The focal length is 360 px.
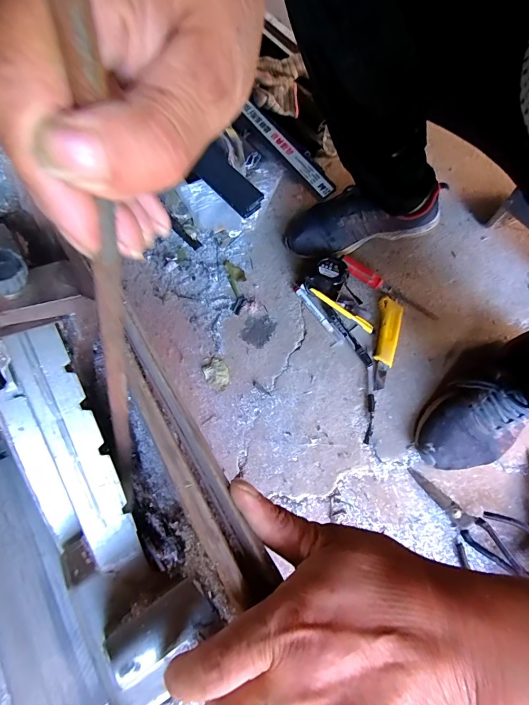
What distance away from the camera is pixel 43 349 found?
220 mm

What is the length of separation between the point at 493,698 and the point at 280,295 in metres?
0.571

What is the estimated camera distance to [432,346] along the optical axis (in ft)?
2.050

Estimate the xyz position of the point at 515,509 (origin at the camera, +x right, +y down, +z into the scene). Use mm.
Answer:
(368, 231, 534)

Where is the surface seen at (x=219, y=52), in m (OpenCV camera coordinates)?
(-0.015, -0.101, 0.123)

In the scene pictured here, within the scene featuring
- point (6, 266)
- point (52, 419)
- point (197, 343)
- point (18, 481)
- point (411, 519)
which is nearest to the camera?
point (6, 266)

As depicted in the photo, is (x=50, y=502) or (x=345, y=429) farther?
(x=345, y=429)

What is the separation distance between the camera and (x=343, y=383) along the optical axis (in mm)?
609

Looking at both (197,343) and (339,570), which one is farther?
(197,343)

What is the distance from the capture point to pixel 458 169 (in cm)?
73.6

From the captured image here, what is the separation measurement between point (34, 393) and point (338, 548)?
195mm

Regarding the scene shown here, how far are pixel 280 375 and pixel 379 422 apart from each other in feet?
0.578

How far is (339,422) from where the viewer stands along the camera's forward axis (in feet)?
1.926

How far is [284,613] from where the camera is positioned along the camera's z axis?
0.177 meters

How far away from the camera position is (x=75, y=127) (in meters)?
0.101

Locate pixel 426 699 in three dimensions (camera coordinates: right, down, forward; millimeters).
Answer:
(74, 159, 167)

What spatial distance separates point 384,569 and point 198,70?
23.7cm

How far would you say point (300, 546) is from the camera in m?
0.209

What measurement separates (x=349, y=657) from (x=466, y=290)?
25.21 inches

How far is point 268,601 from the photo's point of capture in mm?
186

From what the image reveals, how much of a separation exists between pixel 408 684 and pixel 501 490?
0.487 m

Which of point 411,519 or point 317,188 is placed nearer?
point 411,519

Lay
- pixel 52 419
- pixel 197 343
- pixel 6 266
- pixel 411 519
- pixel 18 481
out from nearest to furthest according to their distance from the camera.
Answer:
1. pixel 6 266
2. pixel 52 419
3. pixel 18 481
4. pixel 411 519
5. pixel 197 343
